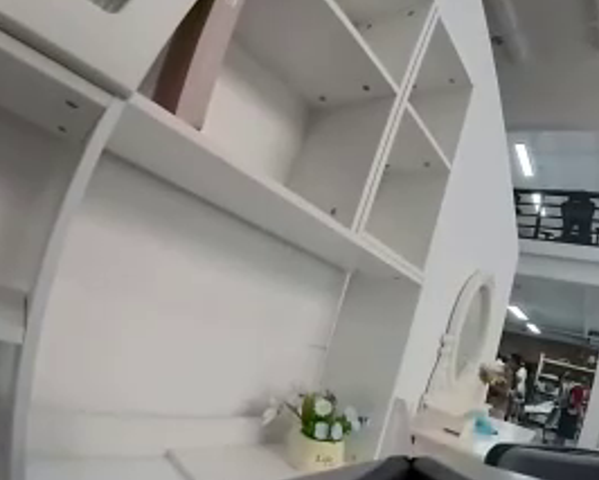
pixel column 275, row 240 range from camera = 828 millimetres.
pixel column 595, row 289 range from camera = 3153 millimetres.
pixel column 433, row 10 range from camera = 740 millimetres.
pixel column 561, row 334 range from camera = 3943 millimetres.
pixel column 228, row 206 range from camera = 698 millimetres.
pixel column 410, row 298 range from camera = 808 millimetres.
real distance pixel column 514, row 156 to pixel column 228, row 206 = 5609 millimetres.
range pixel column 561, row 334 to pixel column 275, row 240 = 5215 millimetres.
